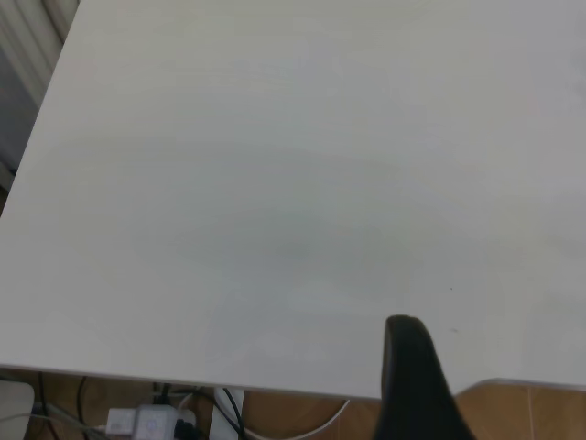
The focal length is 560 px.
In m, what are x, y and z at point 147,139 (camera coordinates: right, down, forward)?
(-0.152, -0.088, 0.567)

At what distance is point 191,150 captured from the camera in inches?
22.06

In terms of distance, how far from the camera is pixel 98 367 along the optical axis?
46.4 centimetres

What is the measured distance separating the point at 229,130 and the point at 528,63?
12.96 inches

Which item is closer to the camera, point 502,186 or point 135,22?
point 502,186

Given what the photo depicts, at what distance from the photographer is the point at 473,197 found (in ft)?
1.75

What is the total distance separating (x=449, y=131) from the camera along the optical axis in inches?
22.41

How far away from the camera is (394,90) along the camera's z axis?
0.59 metres

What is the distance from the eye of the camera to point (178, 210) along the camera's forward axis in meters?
0.53

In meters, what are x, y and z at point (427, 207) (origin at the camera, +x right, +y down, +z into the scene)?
(0.121, -0.018, 0.530)

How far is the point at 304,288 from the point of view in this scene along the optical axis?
0.49m

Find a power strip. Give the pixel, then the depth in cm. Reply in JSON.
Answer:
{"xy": [146, 421], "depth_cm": 134.0}

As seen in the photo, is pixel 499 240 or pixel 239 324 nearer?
pixel 239 324

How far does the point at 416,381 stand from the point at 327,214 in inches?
17.09

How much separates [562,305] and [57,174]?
479mm

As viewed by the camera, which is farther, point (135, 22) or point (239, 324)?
point (135, 22)

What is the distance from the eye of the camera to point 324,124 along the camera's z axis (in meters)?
0.57

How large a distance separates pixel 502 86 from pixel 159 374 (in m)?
0.44
